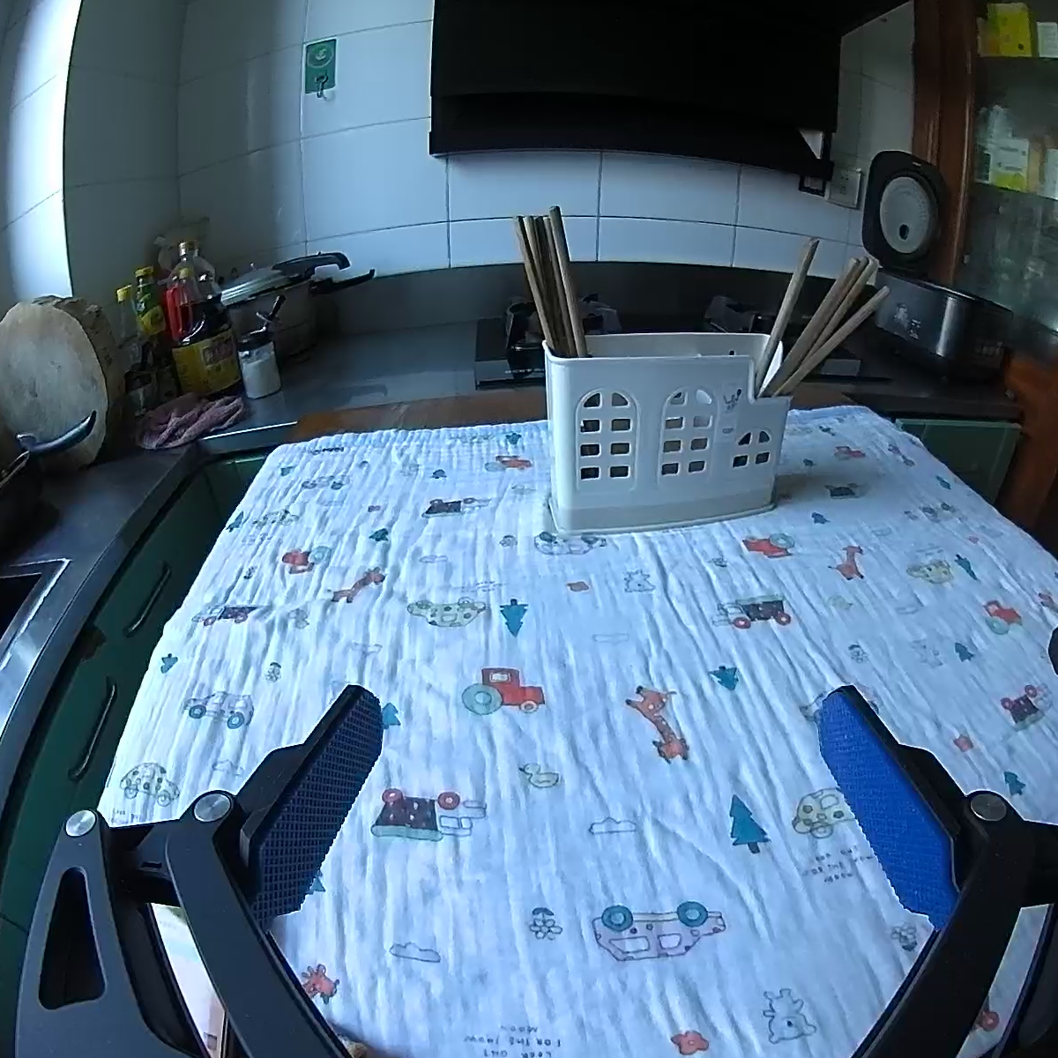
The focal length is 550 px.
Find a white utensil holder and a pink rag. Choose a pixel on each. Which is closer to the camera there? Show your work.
White utensil holder: at (661, 435), depth ≈ 39.1 cm
Pink rag: at (176, 423), depth ≈ 60.1 cm
Compare the depths: 39.1 < 60.1
Answer: white utensil holder
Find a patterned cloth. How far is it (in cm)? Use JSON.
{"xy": [602, 865], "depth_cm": 21.4}
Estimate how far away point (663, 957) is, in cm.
17.7
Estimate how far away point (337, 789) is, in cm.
8.2
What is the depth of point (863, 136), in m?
0.98
